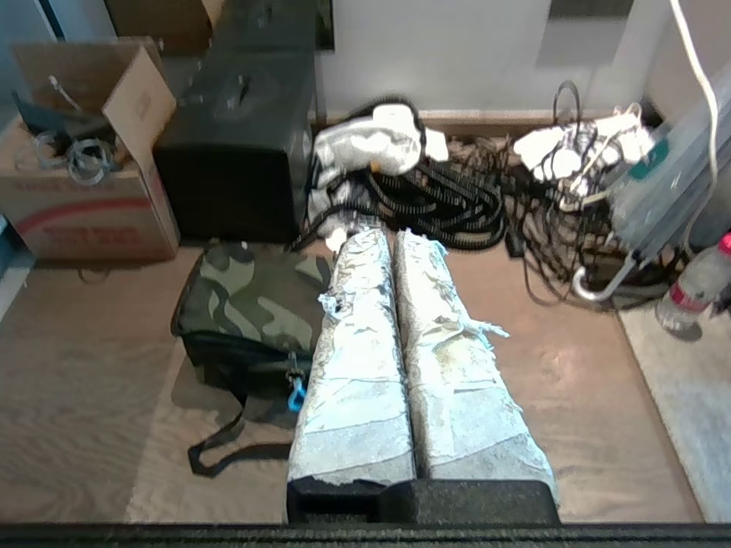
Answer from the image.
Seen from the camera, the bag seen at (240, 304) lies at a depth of 28.9in.
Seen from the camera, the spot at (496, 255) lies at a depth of 41.2in.
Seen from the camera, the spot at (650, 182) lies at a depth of 32.4in.
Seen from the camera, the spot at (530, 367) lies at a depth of 34.3in.
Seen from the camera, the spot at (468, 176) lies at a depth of 46.7in.
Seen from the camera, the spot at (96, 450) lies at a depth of 30.0in.
